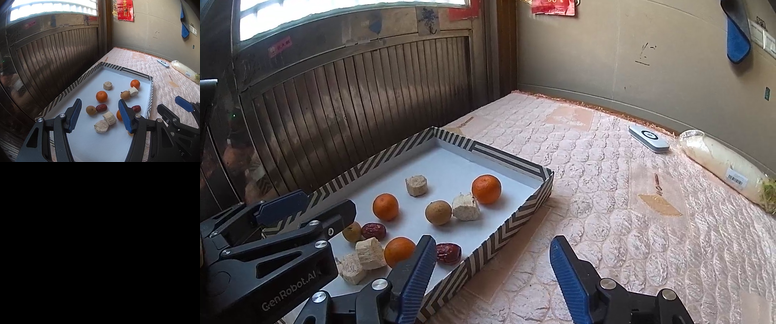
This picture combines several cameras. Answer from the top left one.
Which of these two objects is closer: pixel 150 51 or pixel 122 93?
pixel 122 93

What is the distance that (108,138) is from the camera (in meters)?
0.137

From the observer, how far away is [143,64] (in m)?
0.394

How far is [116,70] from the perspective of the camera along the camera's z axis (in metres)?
0.314

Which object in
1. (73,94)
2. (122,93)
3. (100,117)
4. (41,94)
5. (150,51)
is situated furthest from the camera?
(150,51)

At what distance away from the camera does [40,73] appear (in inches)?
9.44

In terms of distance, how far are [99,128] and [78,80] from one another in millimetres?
157

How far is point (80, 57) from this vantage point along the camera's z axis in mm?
463

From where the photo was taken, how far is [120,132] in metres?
0.145

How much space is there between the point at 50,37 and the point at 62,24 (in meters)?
0.081

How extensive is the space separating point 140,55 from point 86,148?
589 mm

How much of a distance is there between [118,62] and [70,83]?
0.294m

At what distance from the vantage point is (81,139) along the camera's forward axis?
5.28 inches

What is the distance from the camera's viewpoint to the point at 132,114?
0.258ft

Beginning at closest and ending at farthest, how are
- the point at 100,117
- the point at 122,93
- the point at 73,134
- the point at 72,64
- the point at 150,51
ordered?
the point at 73,134
the point at 100,117
the point at 122,93
the point at 72,64
the point at 150,51

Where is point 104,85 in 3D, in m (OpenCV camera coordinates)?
(0.015, 0.014, 0.248)

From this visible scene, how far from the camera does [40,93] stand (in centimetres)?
25.3

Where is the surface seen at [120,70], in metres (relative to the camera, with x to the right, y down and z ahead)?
(0.082, -0.042, 0.307)

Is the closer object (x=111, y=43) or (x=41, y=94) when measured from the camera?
(x=41, y=94)

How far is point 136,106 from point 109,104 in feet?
0.240

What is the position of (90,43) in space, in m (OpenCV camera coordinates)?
(-0.069, -0.272, 0.523)

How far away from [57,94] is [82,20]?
440 mm

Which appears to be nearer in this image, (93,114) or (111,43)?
(93,114)
